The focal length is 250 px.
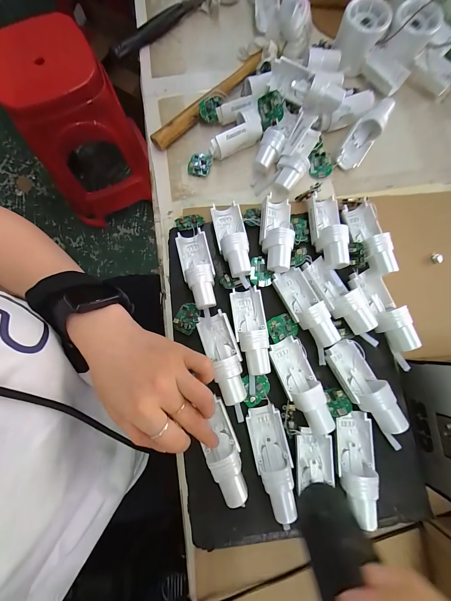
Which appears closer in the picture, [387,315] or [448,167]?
[387,315]

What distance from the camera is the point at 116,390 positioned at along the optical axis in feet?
0.642

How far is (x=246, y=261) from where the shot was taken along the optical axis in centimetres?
26.8

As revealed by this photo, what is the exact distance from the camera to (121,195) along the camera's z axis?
0.935 metres

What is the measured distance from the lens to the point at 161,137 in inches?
13.14

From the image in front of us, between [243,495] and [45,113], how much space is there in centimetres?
93.6

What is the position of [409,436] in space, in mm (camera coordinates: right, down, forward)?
(196, 145, 271)

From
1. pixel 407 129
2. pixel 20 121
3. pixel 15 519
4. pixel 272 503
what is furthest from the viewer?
pixel 20 121

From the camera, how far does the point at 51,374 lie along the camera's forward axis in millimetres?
204

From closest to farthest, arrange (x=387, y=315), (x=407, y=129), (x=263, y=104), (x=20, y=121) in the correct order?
(x=387, y=315) < (x=263, y=104) < (x=407, y=129) < (x=20, y=121)

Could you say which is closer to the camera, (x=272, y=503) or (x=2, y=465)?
(x=2, y=465)

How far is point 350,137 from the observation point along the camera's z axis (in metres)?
0.331

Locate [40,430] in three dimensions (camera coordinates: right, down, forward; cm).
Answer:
(-13.5, 9.6, 18.6)

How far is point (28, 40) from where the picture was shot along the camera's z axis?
26.01 inches

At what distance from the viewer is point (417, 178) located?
1.118 feet

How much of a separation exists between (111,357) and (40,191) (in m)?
1.299

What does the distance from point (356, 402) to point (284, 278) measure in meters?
0.148

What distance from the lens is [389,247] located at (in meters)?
0.267

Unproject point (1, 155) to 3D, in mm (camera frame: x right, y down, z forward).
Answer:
(-1014, -659, 1150)

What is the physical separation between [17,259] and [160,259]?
14.4 centimetres

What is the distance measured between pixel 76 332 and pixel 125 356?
0.157 ft

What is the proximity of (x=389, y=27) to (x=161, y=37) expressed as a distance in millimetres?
314

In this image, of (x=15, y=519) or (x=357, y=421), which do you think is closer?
(x=15, y=519)
